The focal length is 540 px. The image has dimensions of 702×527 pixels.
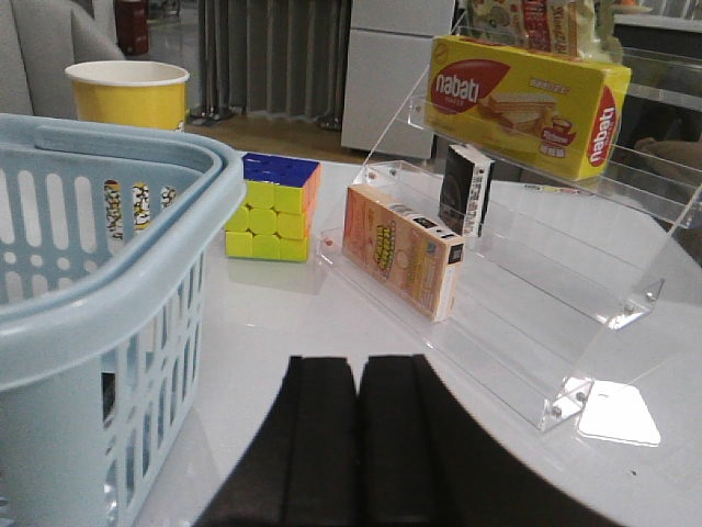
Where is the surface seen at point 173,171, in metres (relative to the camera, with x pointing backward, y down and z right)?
(-0.345, -0.050, -0.110)

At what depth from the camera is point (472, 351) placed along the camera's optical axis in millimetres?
476

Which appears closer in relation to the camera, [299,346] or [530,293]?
[299,346]

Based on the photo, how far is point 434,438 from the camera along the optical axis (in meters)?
0.09

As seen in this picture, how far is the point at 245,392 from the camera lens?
0.41 m

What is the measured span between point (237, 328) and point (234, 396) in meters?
0.09

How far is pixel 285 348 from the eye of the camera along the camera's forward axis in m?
0.46

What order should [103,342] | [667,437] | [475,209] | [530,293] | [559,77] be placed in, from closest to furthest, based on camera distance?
[103,342] → [667,437] → [559,77] → [475,209] → [530,293]

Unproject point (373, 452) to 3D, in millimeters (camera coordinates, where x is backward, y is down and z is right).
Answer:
(-86, 32, 4)

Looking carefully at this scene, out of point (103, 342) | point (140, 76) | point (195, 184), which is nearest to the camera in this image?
point (103, 342)

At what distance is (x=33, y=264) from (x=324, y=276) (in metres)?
0.28

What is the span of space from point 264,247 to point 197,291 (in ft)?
0.86

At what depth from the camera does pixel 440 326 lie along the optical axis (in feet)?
1.66

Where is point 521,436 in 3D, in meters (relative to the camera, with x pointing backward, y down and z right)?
(-0.391, 0.133, 0.125)

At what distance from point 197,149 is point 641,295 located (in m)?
0.33

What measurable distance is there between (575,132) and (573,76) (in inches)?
1.73

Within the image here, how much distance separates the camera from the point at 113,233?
36.6 cm

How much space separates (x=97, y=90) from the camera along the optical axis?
0.52 m

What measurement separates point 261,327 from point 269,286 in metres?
0.07

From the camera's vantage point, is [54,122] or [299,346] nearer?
[54,122]

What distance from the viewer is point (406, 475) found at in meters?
0.08

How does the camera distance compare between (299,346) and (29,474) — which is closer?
(29,474)

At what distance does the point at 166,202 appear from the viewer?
0.36 metres
